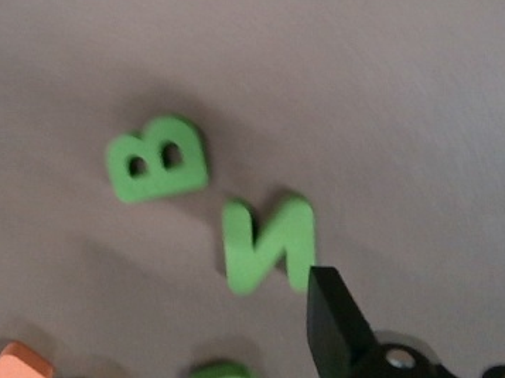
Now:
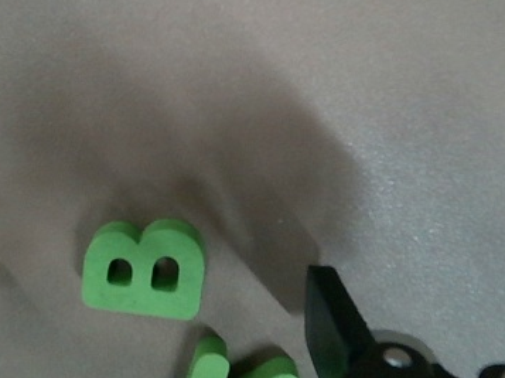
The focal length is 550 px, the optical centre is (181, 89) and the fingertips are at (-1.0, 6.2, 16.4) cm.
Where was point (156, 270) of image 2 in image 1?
[163, 155]
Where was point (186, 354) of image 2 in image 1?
[215, 219]
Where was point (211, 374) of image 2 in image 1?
[237, 223]
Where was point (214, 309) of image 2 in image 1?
[224, 174]
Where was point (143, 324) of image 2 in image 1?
[171, 203]
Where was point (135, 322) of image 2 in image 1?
[163, 203]
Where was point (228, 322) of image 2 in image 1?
[239, 180]
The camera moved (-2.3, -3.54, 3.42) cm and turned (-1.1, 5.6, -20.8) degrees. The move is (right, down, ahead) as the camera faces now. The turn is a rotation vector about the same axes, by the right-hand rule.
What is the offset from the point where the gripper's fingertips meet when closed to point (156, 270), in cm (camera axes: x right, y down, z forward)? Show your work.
In image 1: (163, 155)
Lens distortion: small
With the camera's turn undone = (163, 155) rotated by (1.1, -5.6, 20.8) degrees = (89, 125)
Parallax in y = 125 − 270 = -145 px
Pixels from centre = 125 − 89 = 36 px
Depth = (focal length × move down − pixels from centre × move ahead) ÷ parallax = (550 × (-3.54) − 36 × 3.42) ÷ (-145) = (-1947 − 123.12) ÷ (-145) = -2070.12 ÷ (-145) = 14.3 cm
Right of the camera = (x − centre x) × depth ÷ focal length = (156 − 181) × 14.3 ÷ 550 = -0.7 cm
Down from the camera = (y − centre y) × depth ÷ focal length = (270 − 89) × 14.3 ÷ 550 = 4.7 cm
Offset = (right, down, depth) − fingertips = (-0.7, 4.7, 14.3) − (-1.0, 6.2, 16.4) = (0.3, -1.5, -2.1) cm
Between the fingers? maybe
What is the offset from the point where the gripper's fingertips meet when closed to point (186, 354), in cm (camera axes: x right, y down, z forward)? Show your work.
In image 1: (215, 219)
Lens distortion: small
With the camera's turn undone = (215, 219) rotated by (1.1, -5.6, 20.8) degrees = (116, 202)
Parallax in y = 202 − 354 = -152 px
Pixels from centre = 202 − 89 = 113 px
Depth = (focal length × move down − pixels from centre × move ahead) ÷ parallax = (550 × (-3.54) − 113 × 3.42) ÷ (-152) = (-1947 − 386.46) ÷ (-152) = -2333.46 ÷ (-152) = 15.4 cm
Right of the camera = (x − centre x) × depth ÷ focal length = (186 − 181) × 15.4 ÷ 550 = 0.1 cm
Down from the camera = (y − centre y) × depth ÷ focal length = (354 − 89) × 15.4 ÷ 550 = 7.4 cm
Offset = (right, down, depth) − fingertips = (0.1, 7.4, 15.4) − (-1.0, 6.2, 16.4) = (1.1, 1.2, -1.0) cm
Between the fingers? maybe
